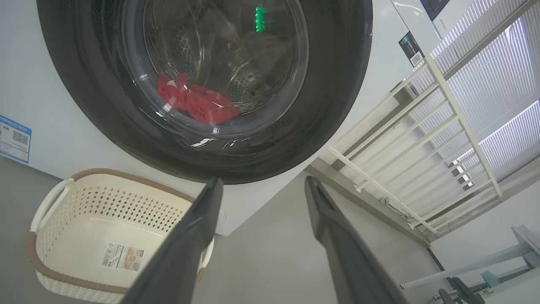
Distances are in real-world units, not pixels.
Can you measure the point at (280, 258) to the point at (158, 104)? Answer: Approx. 70.0 cm.
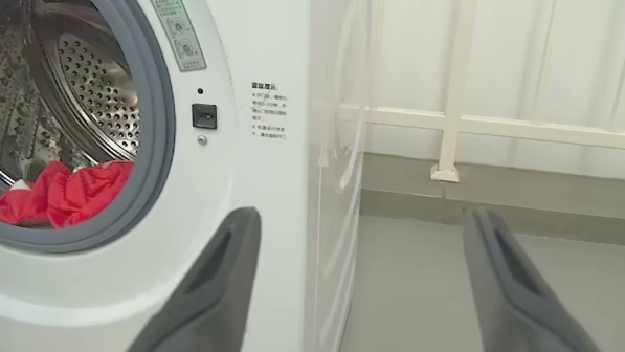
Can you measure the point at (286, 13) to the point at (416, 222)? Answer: Approx. 101.6 cm.
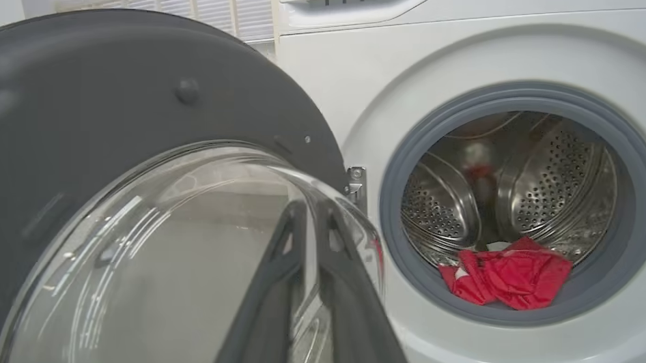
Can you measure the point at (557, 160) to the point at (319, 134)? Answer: Approx. 62.0 cm.
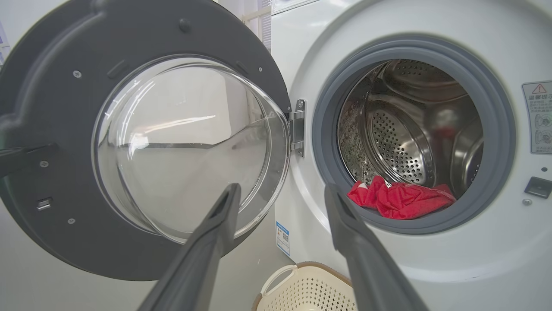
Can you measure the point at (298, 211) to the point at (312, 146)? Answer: Approx. 19.7 cm.
